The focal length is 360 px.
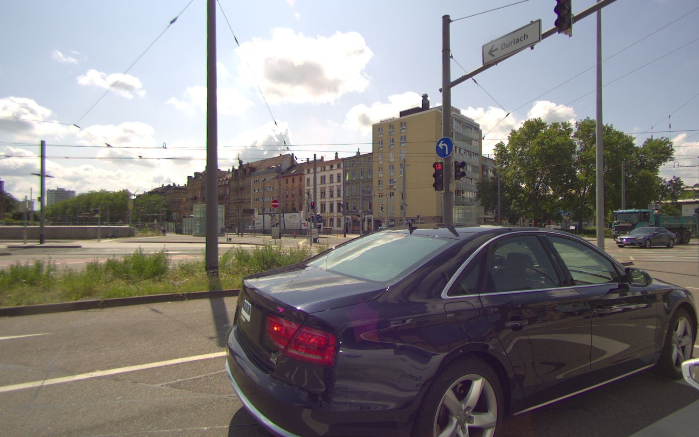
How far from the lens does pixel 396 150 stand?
241ft

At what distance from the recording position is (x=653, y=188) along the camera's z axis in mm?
62820

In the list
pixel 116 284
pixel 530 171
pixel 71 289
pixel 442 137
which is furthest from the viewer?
pixel 530 171

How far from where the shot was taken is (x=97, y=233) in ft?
116

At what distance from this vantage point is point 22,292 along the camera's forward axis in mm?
6286

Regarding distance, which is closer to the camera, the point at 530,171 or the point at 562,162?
the point at 562,162

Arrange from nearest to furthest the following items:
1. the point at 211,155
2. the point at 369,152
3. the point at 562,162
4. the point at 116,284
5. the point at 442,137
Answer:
the point at 116,284 → the point at 211,155 → the point at 442,137 → the point at 562,162 → the point at 369,152

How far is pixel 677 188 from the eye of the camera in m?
62.3

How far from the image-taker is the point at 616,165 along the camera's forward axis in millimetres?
58678

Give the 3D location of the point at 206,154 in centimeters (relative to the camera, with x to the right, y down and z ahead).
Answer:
(-352, -154, 866)

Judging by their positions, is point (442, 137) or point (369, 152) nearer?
point (442, 137)

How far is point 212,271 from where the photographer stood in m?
8.21

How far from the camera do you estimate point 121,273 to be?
8.22 metres

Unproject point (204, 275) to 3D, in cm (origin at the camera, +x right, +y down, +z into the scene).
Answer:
(-299, 106, 726)

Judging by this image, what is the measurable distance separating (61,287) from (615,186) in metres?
71.3

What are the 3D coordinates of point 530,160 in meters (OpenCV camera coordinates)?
(29.95, -9.71, 60.17)

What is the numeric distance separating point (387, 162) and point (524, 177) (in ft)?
88.6

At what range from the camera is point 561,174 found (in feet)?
196

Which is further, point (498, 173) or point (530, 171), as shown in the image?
point (498, 173)

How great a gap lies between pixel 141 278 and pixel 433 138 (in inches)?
324

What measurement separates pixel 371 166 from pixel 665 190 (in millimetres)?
53559

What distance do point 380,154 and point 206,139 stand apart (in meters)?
69.1

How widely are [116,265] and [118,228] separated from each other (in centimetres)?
4153
